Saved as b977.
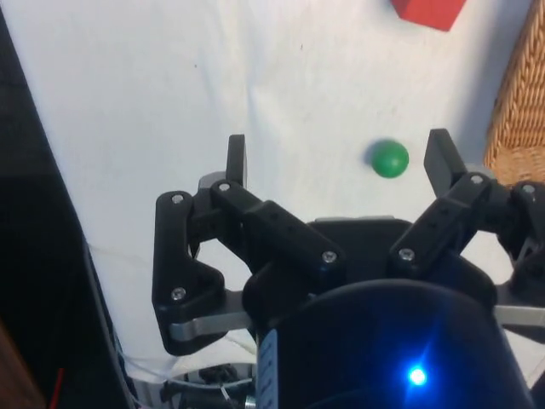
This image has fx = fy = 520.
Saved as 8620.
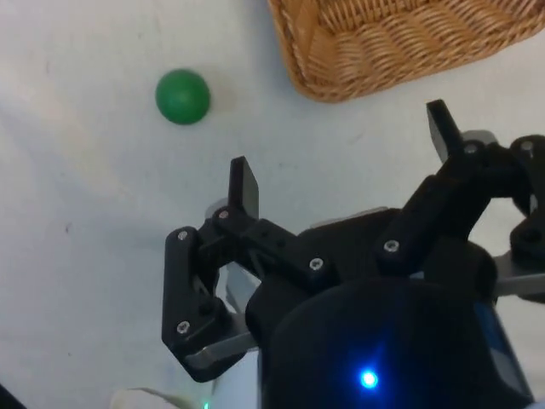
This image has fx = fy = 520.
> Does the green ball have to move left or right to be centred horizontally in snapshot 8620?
Right.
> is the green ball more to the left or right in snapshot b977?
Right.
